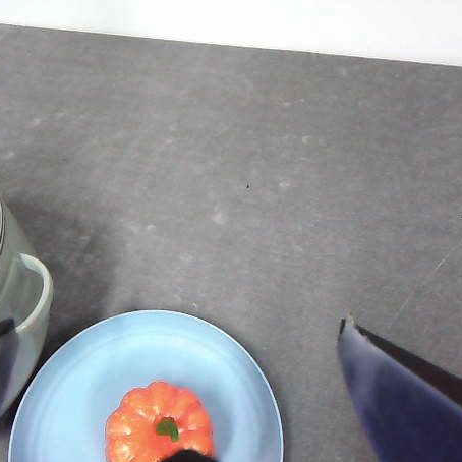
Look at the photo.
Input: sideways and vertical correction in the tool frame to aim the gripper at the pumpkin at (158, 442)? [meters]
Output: left: 0.014 m / down: 0.156 m
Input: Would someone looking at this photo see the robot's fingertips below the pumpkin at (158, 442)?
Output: no
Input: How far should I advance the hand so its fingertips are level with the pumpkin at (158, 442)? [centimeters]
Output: 11.7 cm
